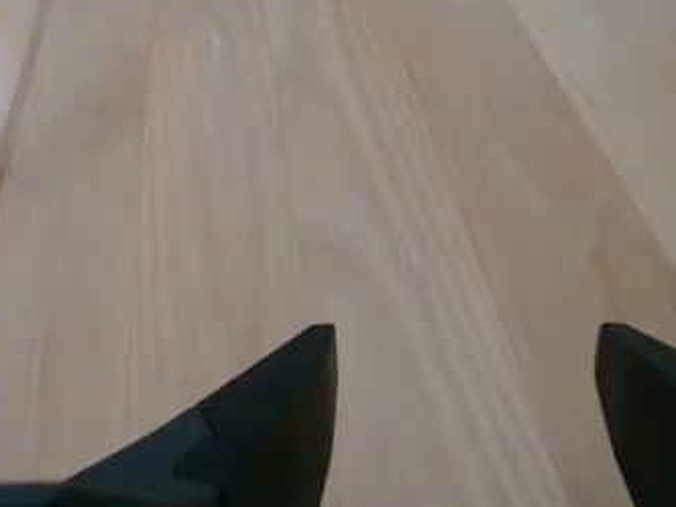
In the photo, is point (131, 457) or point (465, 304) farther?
point (465, 304)

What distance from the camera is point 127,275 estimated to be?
0.193 m

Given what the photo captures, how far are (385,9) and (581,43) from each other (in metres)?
0.078

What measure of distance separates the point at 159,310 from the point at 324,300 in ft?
0.147

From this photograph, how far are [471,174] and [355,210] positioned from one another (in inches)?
1.44

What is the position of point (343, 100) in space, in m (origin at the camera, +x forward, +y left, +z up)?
(0.227, -0.002, 0.052)

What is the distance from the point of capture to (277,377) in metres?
0.085

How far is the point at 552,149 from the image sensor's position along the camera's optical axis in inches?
7.70

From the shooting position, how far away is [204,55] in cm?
25.8

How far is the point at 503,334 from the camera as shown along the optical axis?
0.160 meters

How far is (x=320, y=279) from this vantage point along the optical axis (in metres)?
0.180

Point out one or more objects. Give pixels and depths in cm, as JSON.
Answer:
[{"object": "tabletop", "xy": [357, 108], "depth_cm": 22.3}]

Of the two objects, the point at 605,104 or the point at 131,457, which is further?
the point at 605,104

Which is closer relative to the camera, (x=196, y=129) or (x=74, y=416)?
(x=74, y=416)

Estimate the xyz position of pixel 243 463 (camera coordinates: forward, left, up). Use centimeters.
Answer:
(6.5, 0.9, -2.0)

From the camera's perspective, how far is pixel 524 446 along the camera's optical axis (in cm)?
14.2

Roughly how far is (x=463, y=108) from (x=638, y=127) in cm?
5.5

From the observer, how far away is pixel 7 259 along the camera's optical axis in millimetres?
205
